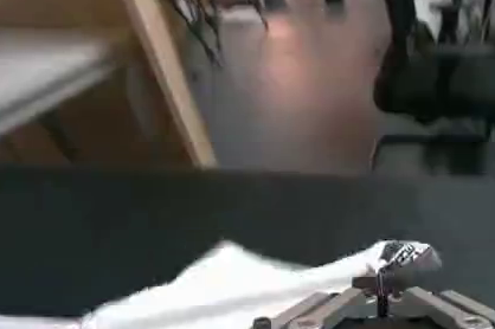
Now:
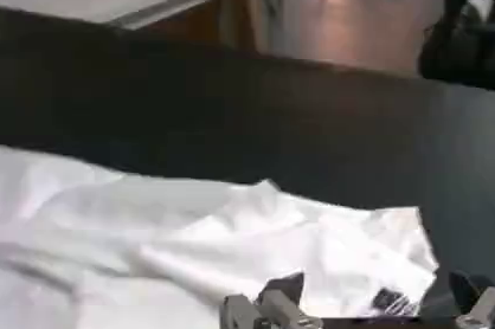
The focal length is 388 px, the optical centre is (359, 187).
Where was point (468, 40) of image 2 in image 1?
[426, 68]
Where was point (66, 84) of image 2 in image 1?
out of view
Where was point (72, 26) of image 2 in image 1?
out of view
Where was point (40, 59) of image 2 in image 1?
out of view
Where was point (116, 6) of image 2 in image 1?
out of view
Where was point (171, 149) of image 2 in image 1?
out of view
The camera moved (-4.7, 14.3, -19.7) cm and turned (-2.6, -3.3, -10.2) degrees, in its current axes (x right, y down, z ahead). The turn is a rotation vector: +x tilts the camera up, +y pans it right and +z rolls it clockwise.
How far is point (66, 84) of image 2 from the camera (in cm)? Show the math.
Same point in image 1: out of view, so can't triangulate
Depth by eye ≈ 53.5 cm
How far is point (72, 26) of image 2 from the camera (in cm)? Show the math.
Same point in image 1: out of view, so can't triangulate
Depth by eye ≈ 71.7 cm
